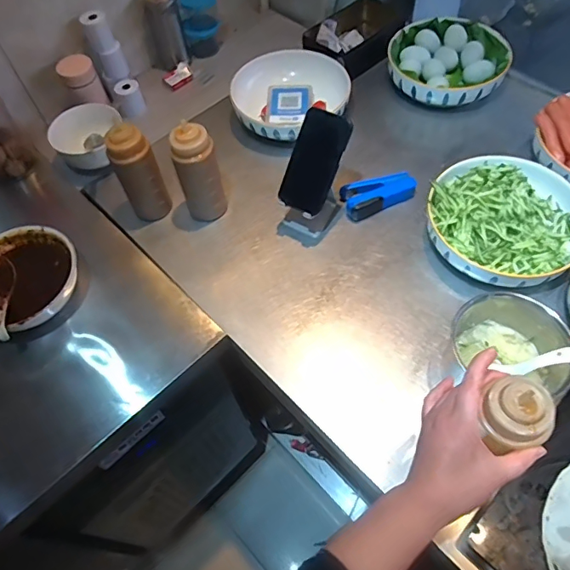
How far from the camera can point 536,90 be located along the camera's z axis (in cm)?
95.4

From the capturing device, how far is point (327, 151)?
2.286ft

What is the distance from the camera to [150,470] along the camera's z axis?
3.086 ft

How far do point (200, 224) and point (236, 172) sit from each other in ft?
0.438

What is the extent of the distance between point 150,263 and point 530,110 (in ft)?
2.528

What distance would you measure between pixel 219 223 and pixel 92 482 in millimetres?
497

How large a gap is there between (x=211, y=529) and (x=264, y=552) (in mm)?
151

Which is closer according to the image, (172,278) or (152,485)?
(172,278)

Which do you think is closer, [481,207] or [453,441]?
[453,441]

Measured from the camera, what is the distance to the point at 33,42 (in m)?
0.852

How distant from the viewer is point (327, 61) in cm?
90.6

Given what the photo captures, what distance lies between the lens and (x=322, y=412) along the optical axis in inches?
24.71

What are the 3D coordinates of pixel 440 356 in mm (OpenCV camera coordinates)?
(215, 98, 660)

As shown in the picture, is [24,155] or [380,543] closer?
[380,543]

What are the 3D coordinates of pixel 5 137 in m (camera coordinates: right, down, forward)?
(-0.505, -0.267, 0.860)

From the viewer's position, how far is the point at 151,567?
46.37 inches

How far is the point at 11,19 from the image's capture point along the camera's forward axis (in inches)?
32.14

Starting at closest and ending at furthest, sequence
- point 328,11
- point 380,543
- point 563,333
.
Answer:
point 380,543 < point 563,333 < point 328,11

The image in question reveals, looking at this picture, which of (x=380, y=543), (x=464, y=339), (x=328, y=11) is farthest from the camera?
(x=328, y=11)

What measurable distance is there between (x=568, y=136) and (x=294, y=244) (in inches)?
18.31

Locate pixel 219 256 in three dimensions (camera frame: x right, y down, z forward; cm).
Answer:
(-10.6, -4.6, 77.2)

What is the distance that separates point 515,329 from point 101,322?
876 mm

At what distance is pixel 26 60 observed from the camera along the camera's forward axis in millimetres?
867
